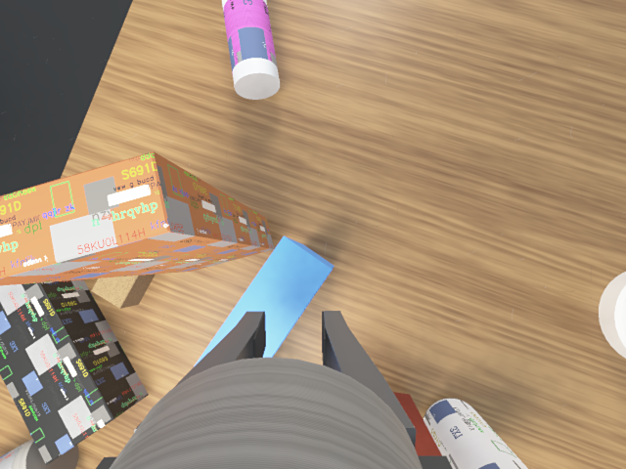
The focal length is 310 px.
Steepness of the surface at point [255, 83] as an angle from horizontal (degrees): 90
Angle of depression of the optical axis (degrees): 83
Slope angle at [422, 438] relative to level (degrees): 90
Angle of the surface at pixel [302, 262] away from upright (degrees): 90
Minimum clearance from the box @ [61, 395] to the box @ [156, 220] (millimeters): 103
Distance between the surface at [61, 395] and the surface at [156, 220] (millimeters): 263
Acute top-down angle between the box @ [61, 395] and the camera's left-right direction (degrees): 56
